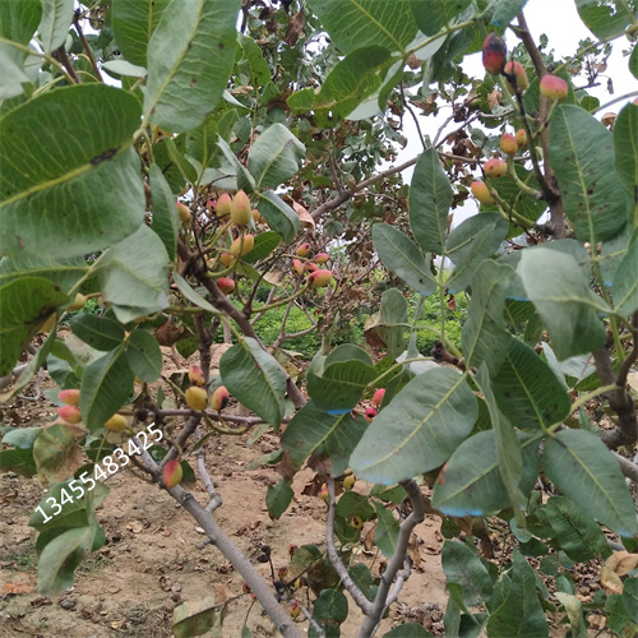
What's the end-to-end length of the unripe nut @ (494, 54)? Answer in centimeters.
2.0 cm
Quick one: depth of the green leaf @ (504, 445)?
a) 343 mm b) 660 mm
a
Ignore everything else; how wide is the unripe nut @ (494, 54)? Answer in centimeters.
1.2 cm
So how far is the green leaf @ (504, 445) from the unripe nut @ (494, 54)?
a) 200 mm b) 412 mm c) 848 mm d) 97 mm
a
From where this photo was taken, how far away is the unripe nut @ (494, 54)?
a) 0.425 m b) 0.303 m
a
